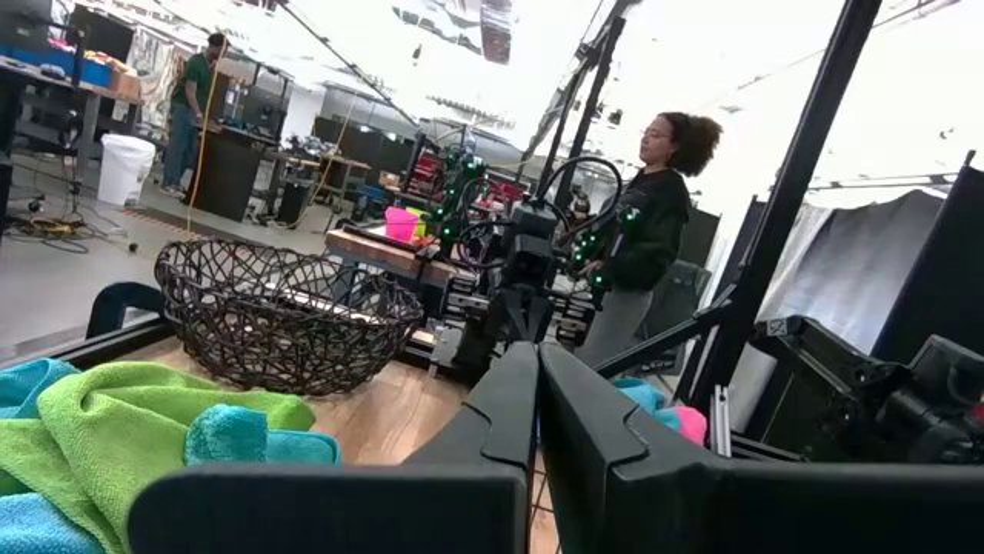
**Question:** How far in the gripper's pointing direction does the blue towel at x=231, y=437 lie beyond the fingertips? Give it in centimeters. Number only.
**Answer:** 18.8

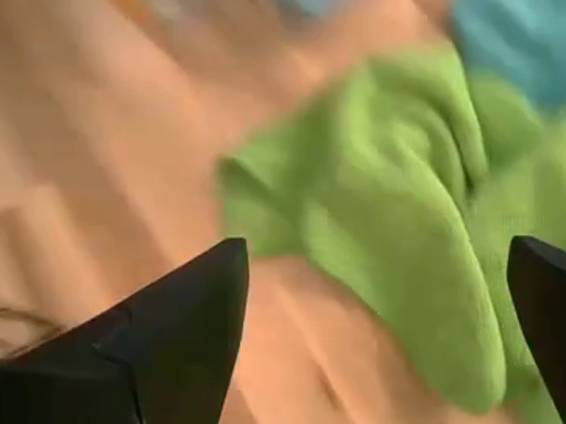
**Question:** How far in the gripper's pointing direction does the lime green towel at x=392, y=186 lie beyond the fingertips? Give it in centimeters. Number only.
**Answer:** 13.2

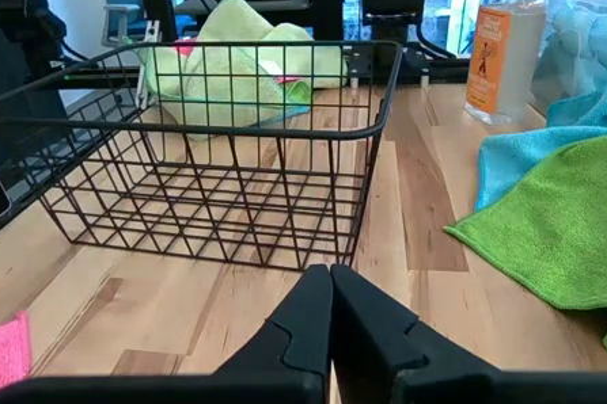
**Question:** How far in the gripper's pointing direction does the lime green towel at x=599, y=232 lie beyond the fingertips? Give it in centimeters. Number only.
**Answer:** 19.3

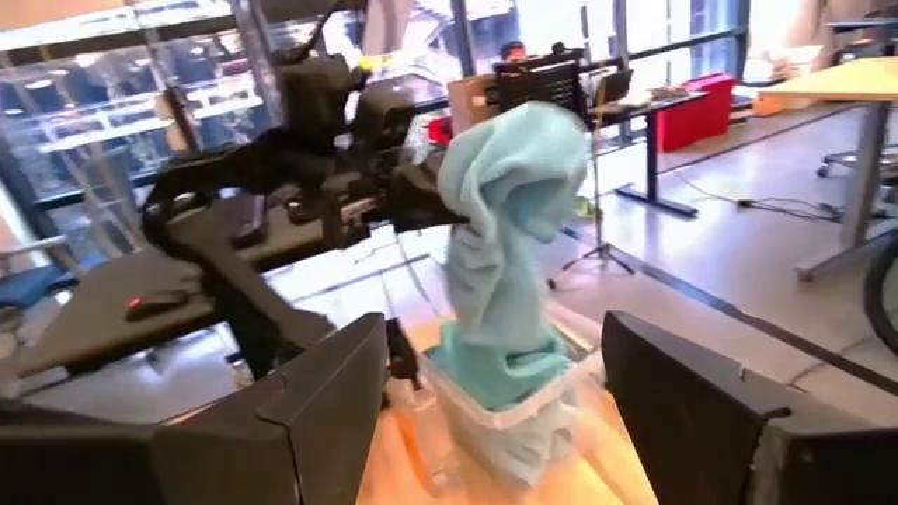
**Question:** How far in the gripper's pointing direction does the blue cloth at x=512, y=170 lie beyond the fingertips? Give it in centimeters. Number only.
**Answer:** 24.1

